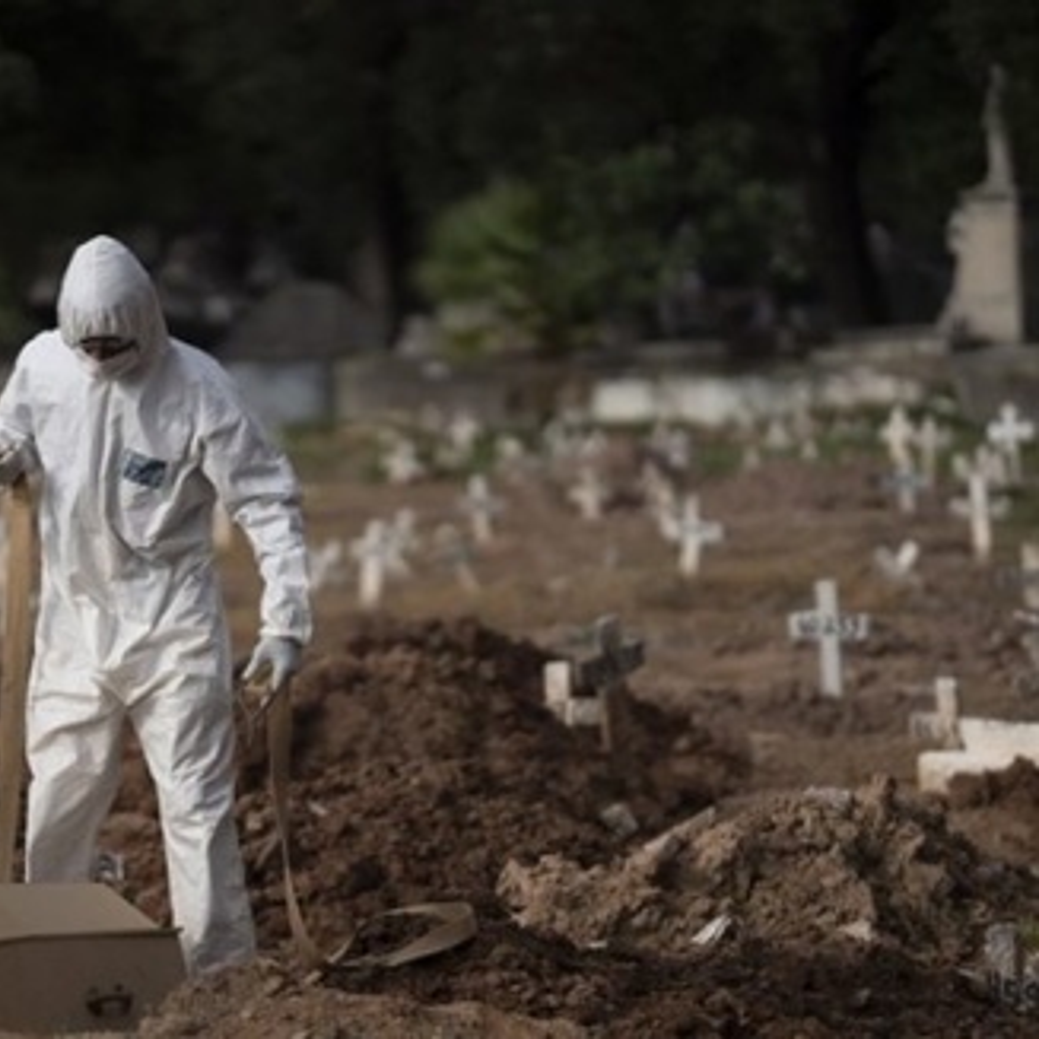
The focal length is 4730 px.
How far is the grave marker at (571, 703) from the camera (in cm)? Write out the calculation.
Edges: (545, 663), (597, 725)
Physical size across the line of sight ≈ 29.8 cm
Size in the image = √((597 − 545)² + (725 − 663)²) = 81 px
Depth = focal length × physical size / size in the image = 4730 × 29.8 / 81 = 1740.2 cm
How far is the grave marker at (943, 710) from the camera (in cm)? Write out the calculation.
Edges: (939, 675), (939, 747)
Physical size across the line of sight ≈ 27.2 cm
Size in the image = 747 − 675 = 72 px
Depth = focal length × physical size / size in the image = 4730 × 27.2 / 72 = 1786.9 cm
